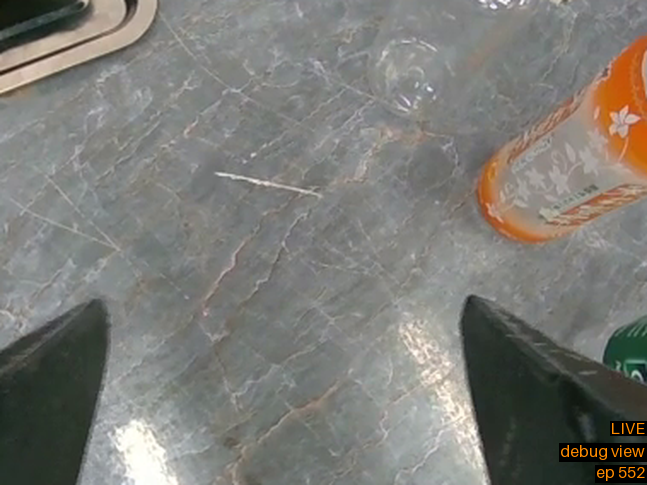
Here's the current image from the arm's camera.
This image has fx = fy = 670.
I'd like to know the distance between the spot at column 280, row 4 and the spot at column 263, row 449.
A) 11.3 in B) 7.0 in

A)

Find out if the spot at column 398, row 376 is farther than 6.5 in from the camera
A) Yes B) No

A)

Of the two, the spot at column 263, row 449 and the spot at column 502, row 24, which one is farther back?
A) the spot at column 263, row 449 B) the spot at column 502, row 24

A)

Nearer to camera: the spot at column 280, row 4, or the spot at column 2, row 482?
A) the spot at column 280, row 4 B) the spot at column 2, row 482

B)

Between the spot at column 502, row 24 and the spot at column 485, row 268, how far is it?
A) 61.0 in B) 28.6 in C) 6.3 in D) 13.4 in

C)

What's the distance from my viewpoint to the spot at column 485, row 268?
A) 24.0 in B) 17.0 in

B)

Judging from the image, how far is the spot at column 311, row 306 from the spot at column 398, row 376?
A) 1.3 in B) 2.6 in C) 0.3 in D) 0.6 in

B)

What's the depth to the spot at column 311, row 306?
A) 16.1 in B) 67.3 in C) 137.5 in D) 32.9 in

A)

